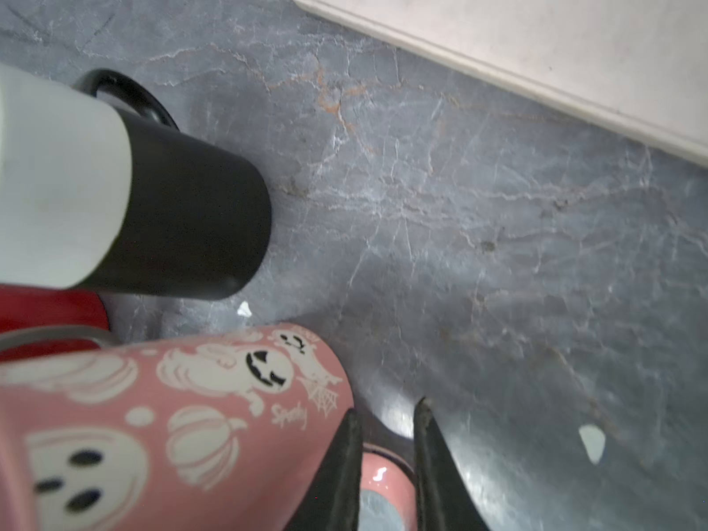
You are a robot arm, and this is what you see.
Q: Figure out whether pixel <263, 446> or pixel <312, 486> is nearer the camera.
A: Pixel <312, 486>
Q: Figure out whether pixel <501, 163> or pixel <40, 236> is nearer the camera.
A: Pixel <40, 236>
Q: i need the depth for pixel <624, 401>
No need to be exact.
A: 11 centimeters
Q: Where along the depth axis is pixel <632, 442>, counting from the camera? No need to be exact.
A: 10 centimeters
